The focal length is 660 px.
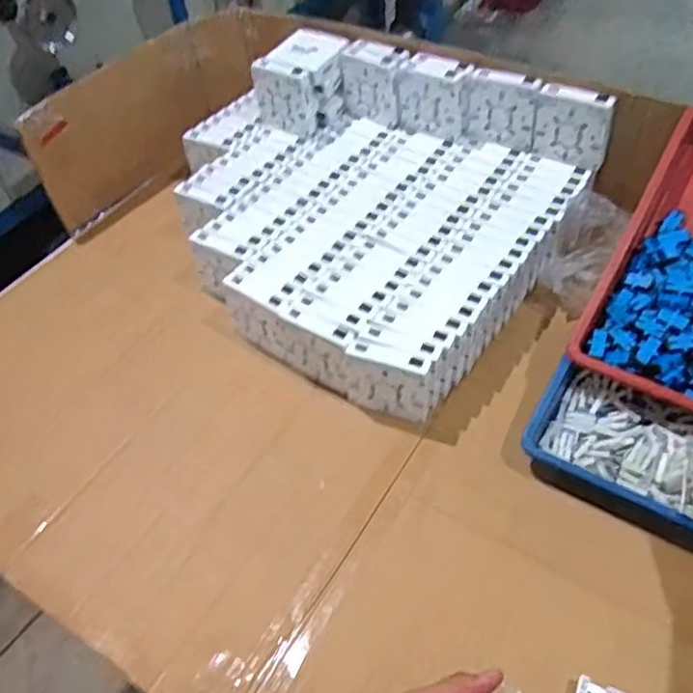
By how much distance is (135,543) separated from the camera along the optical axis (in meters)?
0.639

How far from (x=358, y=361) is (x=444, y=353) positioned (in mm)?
86

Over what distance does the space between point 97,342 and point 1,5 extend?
1.018 meters

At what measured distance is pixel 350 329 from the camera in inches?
26.74

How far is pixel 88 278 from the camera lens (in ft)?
2.877

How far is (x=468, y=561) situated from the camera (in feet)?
1.932

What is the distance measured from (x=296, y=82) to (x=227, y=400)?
0.429m

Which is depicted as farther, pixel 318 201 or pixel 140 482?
pixel 318 201

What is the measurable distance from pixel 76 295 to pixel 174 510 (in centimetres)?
34.8

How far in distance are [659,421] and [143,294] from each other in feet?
2.035

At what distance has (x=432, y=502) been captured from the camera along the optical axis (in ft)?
2.080

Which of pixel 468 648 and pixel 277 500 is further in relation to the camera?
pixel 277 500

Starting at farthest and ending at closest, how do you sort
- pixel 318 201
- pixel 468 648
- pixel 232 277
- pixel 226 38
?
pixel 226 38 → pixel 318 201 → pixel 232 277 → pixel 468 648

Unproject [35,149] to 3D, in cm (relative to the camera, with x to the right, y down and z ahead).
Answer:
(-41.4, -26.3, 87.7)

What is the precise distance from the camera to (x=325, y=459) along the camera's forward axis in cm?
69.0

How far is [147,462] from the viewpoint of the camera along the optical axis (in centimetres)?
69.8

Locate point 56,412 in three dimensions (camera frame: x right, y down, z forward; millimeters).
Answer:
(-324, 74, 736)

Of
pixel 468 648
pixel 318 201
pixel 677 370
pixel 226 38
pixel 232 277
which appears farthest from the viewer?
pixel 226 38

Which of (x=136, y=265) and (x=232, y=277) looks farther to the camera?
(x=136, y=265)

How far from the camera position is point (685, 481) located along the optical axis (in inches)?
23.85

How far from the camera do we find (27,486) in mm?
675

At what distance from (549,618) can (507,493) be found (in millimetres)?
118

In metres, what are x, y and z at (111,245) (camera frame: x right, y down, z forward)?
(-0.330, -0.142, 0.925)
